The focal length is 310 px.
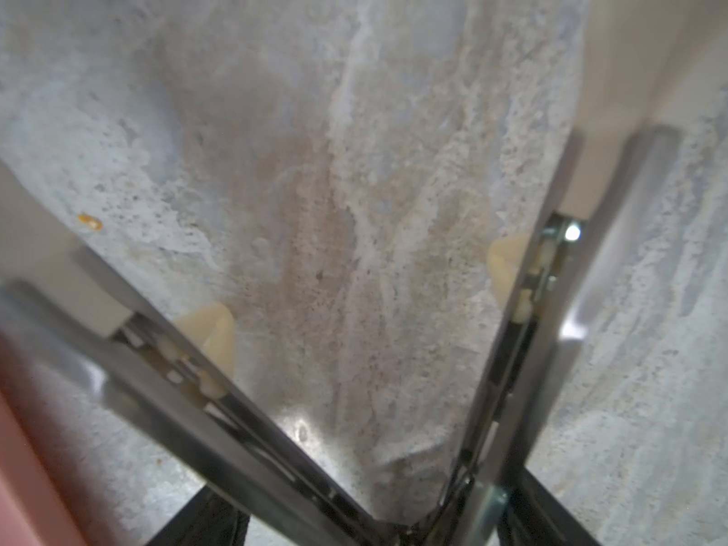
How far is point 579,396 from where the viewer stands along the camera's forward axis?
0.101 meters

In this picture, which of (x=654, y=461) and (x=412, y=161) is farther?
(x=654, y=461)

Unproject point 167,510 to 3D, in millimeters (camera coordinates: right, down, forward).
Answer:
(-64, 72, 95)

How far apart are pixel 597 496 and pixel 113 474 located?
0.167m

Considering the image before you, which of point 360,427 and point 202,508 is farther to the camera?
point 360,427

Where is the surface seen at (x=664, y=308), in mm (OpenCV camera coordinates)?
(97, 11, 98)

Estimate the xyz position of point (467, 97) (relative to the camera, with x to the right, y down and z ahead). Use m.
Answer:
(0.027, -0.042, 0.083)

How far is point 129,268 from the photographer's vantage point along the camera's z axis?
3.28 inches

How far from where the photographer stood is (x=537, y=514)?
0.212ft

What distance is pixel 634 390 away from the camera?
0.102 meters

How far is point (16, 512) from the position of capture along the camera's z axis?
0.078 metres

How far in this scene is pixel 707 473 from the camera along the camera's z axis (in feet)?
0.362

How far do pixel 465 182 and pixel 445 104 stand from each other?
0.76 inches

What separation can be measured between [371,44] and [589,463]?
0.471 ft

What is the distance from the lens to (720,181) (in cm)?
9.2

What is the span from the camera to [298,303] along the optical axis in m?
0.088

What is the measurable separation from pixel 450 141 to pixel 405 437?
0.085 meters

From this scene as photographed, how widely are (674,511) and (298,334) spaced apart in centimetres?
15.9

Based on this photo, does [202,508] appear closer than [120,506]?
Yes

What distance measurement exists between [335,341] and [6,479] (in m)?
0.090

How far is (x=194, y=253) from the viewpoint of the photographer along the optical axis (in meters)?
0.084
